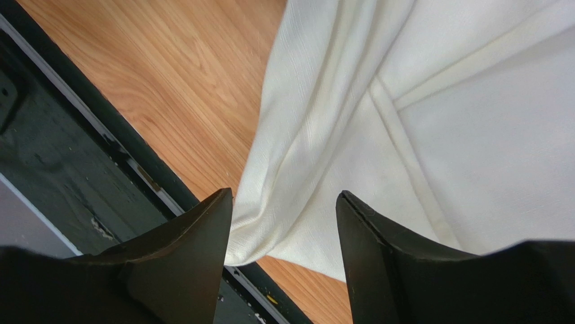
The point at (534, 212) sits 0.172 m from the camera.
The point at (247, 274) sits 0.256 m from the camera.
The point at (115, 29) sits 0.204 m from the camera.
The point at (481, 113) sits 0.161 m from the camera.
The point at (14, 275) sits 0.035 m from the camera.
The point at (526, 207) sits 0.172 m from the camera.
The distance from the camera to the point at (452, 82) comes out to 0.160 m.
